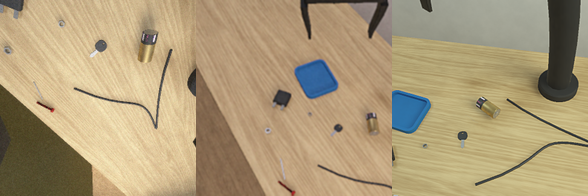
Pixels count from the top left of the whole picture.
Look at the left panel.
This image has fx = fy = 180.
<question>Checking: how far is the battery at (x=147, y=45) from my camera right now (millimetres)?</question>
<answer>314 mm.</answer>
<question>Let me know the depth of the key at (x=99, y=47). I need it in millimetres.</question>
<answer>333 mm.</answer>
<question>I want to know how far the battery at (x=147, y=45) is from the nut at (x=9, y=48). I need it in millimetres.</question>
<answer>245 mm.</answer>
